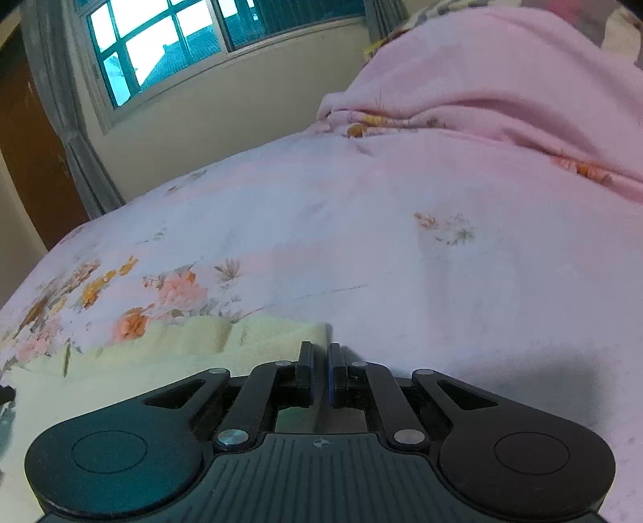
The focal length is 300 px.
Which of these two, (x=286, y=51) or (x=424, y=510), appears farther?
(x=286, y=51)

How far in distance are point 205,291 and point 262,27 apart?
158.5 cm

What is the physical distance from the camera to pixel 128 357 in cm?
19.7

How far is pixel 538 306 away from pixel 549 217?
93 mm

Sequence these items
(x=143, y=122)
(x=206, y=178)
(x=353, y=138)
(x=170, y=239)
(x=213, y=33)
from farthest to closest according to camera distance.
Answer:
(x=143, y=122), (x=213, y=33), (x=206, y=178), (x=353, y=138), (x=170, y=239)

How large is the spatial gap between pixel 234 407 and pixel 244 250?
0.709 feet

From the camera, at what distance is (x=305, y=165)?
1.401 ft

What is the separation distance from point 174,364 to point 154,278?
171mm

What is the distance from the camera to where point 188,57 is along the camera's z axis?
118.3 cm

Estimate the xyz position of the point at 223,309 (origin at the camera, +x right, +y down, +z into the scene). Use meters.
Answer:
(-0.070, 0.021, 0.210)

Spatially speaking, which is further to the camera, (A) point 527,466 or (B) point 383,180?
(B) point 383,180

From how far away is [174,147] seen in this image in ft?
4.586

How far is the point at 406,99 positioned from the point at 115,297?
440mm

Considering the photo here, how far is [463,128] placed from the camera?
272 mm

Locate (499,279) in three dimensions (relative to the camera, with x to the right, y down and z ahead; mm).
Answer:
(105, -1, 152)

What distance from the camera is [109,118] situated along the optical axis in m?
1.278

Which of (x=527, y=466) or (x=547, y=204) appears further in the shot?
(x=547, y=204)

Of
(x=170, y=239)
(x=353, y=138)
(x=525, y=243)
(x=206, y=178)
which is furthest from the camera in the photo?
(x=206, y=178)

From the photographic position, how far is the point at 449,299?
0.155 m

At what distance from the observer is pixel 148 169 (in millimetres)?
1455

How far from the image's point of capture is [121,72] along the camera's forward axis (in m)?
1.171

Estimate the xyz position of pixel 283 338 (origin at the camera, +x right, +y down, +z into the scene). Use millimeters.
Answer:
(-18, 29, 149)

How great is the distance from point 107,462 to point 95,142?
2059 mm
